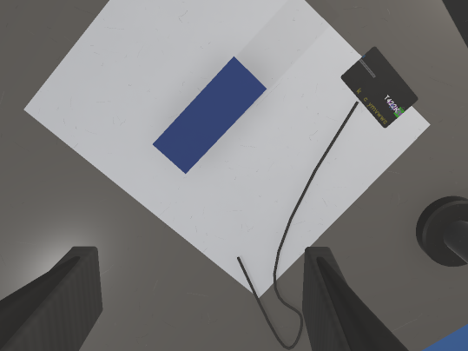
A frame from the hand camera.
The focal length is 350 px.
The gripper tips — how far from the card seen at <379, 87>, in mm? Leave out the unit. 390
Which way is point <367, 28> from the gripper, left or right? right
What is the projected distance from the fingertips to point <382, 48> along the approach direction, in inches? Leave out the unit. 14
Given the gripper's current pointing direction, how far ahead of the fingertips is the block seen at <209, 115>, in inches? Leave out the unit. 11
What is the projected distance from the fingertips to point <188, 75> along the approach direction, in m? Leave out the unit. 0.35
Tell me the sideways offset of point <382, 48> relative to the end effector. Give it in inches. right: 7
